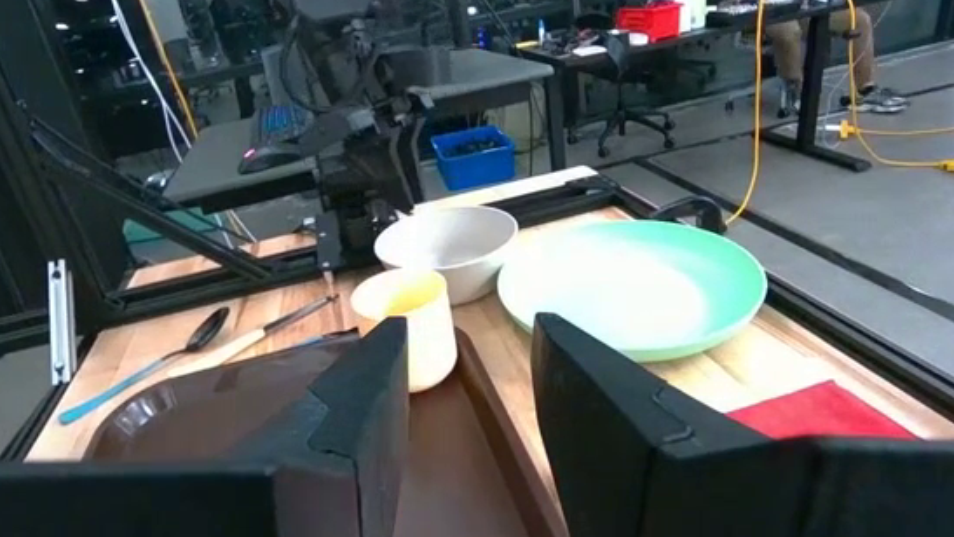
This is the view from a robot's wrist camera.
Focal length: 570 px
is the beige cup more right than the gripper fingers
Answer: No.
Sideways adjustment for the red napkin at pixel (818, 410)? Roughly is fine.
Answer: Right 28 centimeters.
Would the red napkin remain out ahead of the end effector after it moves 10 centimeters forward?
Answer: Yes.
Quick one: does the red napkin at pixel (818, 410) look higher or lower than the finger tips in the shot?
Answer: Lower.
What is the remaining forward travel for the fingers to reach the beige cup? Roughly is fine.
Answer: 38 centimeters.
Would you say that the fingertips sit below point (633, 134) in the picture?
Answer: Yes.
